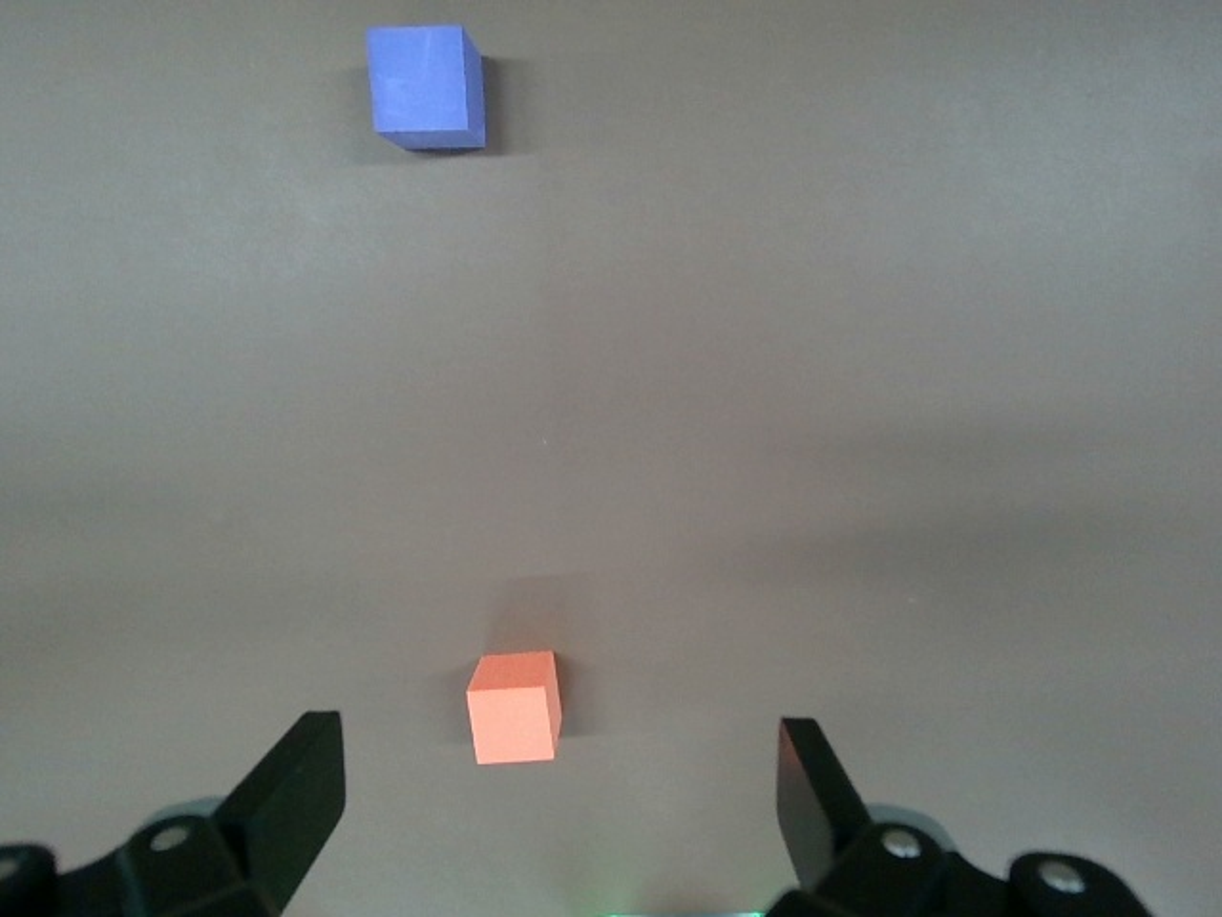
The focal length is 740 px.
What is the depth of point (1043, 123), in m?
0.511
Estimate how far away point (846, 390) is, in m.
0.558
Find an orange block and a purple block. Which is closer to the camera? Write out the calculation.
Orange block: pixel (514, 705), depth ≈ 56.3 cm
Purple block: pixel (424, 86), depth ≈ 45.9 cm
Comparison: 45.9 < 56.3
Closer: purple block
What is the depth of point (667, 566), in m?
0.593
